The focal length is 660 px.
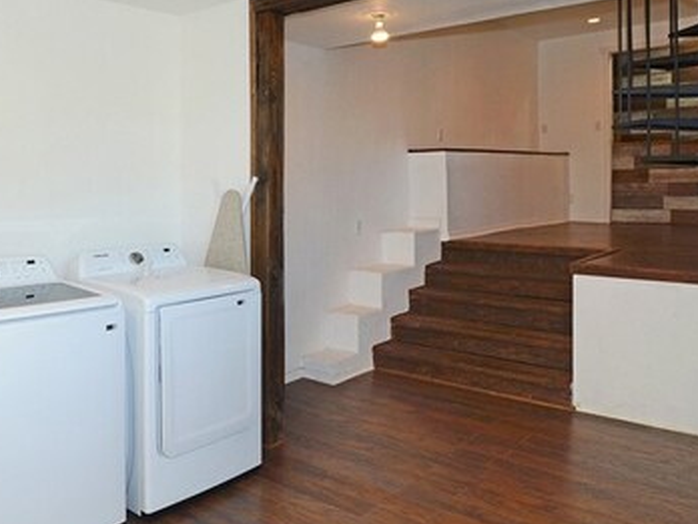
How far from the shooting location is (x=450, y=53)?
6.16m

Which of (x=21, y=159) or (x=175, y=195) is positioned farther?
(x=175, y=195)

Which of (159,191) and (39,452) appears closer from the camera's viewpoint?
(39,452)

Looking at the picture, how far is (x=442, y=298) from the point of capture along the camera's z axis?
5.05m

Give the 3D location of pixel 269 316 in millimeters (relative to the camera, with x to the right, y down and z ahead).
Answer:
(-424, 278, 3457)

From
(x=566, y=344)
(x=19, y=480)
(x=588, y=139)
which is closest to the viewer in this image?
(x=19, y=480)

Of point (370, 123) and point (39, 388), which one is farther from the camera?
point (370, 123)

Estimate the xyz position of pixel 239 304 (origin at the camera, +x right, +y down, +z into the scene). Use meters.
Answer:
(-0.50, 0.19, 2.97)

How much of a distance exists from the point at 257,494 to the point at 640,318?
2.35m

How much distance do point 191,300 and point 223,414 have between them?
55 centimetres

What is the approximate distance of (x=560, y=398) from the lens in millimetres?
4250

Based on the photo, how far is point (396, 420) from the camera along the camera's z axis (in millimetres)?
3897

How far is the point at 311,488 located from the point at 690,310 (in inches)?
88.2

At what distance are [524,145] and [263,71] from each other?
5.19 metres

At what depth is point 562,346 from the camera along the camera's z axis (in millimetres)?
4441

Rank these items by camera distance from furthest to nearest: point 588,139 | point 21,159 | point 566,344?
point 588,139, point 566,344, point 21,159

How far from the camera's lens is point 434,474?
127 inches

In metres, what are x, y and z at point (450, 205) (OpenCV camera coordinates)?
(0.81, -0.48, 5.58)

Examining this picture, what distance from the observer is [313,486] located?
3.05 m

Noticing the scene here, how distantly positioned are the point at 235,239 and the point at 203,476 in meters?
1.13

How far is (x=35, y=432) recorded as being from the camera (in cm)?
224

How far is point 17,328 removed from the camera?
2.15 meters

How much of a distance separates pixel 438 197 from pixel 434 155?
0.36 meters
